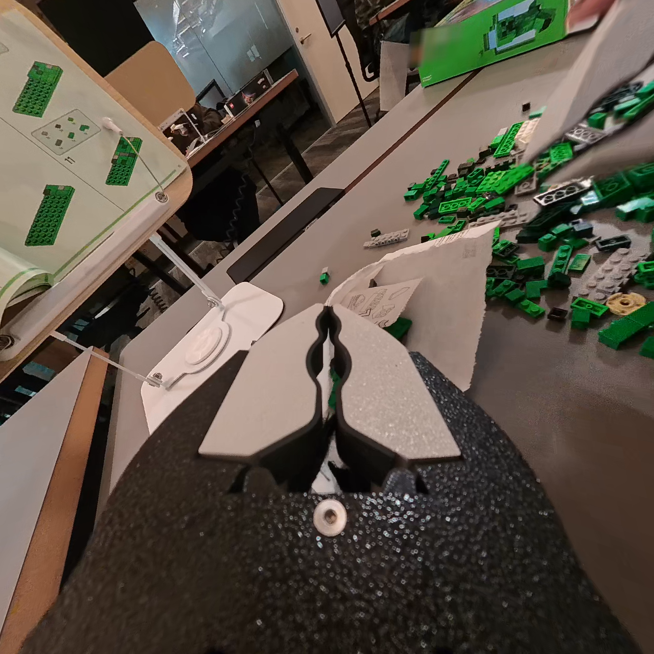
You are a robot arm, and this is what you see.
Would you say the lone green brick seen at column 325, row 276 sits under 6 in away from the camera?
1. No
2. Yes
1.
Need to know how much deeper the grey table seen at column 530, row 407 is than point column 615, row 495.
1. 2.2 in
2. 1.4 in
2.
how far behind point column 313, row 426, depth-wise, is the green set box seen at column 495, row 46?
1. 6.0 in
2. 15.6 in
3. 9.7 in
2.
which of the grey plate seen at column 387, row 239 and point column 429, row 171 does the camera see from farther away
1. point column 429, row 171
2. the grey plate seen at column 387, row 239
1.
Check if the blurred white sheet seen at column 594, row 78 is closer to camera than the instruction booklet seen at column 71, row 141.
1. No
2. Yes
2.
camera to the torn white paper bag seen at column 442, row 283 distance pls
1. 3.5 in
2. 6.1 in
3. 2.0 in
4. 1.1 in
2.
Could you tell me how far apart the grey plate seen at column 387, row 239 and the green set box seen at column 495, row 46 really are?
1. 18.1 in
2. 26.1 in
1.
